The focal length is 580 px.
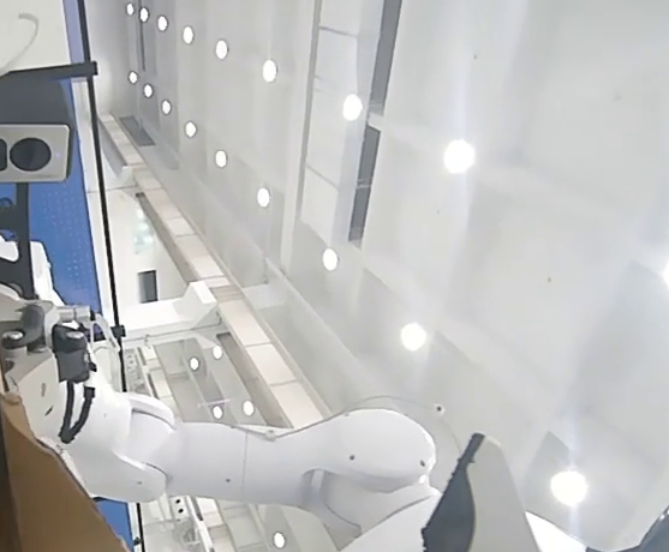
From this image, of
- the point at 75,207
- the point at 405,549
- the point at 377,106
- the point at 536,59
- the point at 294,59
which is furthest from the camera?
the point at 294,59

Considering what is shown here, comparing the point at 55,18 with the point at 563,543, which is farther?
the point at 55,18

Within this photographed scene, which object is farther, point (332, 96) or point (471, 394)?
point (332, 96)

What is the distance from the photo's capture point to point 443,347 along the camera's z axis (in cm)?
538.2

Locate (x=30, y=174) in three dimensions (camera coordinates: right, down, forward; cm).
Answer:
(-13.5, -5.0, 25.2)

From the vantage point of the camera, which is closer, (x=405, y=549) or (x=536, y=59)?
(x=405, y=549)

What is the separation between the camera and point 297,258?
6718mm

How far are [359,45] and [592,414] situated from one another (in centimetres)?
361.0

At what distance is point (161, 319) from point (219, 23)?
340.6 centimetres

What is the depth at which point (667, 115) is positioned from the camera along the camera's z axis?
4.150 meters

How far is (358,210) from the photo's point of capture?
6033 millimetres

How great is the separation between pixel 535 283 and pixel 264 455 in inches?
175.50

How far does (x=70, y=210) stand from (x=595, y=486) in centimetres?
415.4

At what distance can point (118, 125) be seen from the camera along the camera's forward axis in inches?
303.78

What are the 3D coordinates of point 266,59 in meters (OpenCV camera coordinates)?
(-0.744, -2.259, 6.667)

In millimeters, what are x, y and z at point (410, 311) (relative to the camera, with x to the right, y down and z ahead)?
(673, 334, 5671)

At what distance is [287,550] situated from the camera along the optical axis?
5.491 metres

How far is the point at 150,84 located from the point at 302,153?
2.804 m

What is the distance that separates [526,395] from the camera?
15.856 feet

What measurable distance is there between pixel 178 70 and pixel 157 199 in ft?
5.576

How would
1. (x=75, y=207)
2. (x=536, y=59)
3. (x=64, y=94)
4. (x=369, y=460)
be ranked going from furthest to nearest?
(x=536, y=59) → (x=75, y=207) → (x=369, y=460) → (x=64, y=94)

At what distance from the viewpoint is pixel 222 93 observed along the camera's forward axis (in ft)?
24.129

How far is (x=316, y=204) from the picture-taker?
6.426 meters
